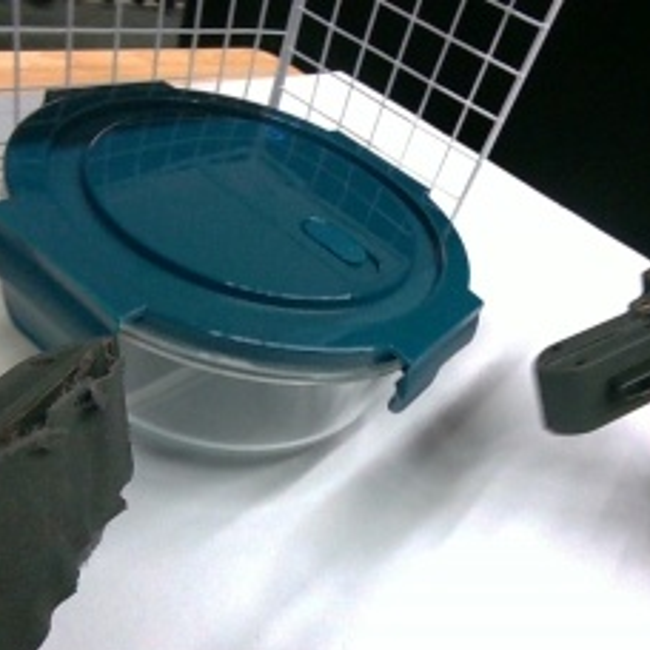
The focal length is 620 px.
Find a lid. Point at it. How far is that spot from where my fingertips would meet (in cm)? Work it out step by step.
Where the fingertips would meet: pixel (420, 383), depth ~ 11.4 cm
Lid: pixel (198, 215), depth ~ 19.8 cm
Ahead = object depth - fingertip depth = 19.8 - 11.4 = 8.4 cm
Right of the fingertips ~ -6.4 cm
Down from the fingertips ~ -4.8 cm
Straight-line distance = sqrt(ahead**2 + right**2 + down**2) = sqrt(8.4**2 + (-6.4)**2 + (-4.8)**2) = 11.6 cm
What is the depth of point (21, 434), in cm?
6.7
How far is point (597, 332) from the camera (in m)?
0.197
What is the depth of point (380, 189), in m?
0.250
